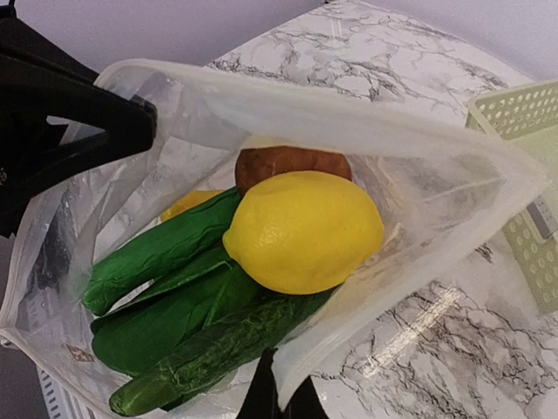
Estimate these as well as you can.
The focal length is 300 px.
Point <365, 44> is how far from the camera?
Roughly 43.7 cm
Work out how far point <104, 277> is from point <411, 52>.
Roughly 49.7 cm
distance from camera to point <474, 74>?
Roughly 35.0 cm
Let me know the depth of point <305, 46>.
Roughly 47.3 cm
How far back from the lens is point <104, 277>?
Roughly 14.3 cm
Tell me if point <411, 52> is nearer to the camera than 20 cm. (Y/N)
N
